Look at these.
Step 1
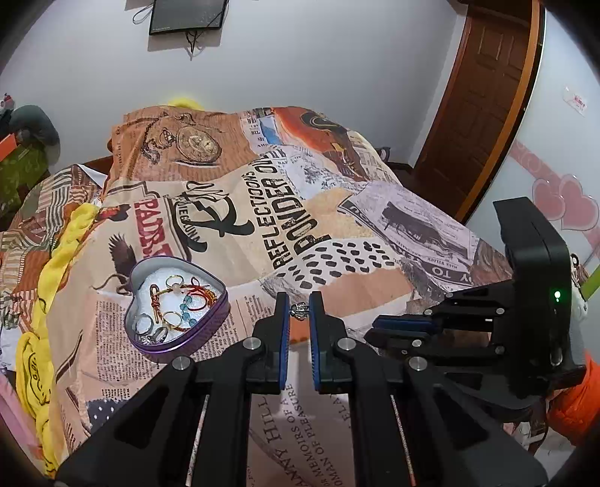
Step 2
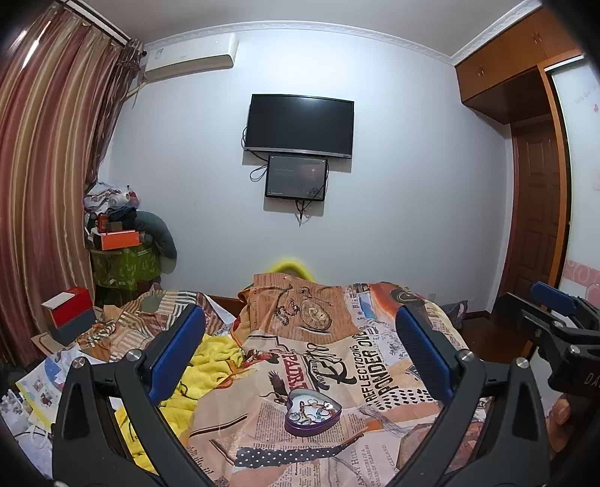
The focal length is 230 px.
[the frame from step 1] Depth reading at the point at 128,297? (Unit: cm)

around 18.7 cm

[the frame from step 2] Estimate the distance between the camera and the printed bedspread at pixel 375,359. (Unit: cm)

around 49.5 cm

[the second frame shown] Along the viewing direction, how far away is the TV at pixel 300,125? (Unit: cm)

around 143.7 cm

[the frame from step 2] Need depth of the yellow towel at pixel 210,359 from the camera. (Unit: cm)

around 51.6 cm

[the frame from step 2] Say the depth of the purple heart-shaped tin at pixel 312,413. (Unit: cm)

around 31.9 cm

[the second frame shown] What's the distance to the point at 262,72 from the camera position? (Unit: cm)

around 141.4 cm

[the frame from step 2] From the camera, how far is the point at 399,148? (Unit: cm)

around 153.3 cm

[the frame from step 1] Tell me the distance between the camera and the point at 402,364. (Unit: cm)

around 6.8 cm

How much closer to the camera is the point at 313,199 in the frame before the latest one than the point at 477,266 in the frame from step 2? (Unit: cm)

137.1 cm

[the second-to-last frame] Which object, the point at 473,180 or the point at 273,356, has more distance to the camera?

the point at 473,180

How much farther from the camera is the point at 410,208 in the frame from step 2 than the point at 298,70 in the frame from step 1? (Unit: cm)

45.4 cm

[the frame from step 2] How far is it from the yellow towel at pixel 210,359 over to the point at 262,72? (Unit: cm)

around 185.5 cm

